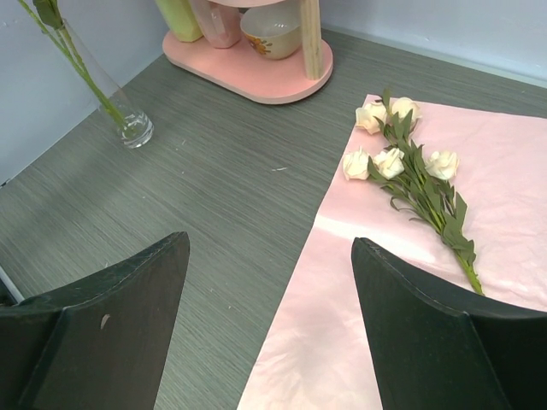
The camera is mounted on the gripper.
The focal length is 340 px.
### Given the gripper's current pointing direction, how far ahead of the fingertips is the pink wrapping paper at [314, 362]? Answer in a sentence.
The axial distance from the jaws to the pink wrapping paper is 1.8 cm.

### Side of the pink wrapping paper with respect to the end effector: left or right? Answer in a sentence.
To bring the tool in line with the pink wrapping paper, nudge it right.

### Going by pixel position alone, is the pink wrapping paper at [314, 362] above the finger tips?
No.

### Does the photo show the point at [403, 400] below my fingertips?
Yes.

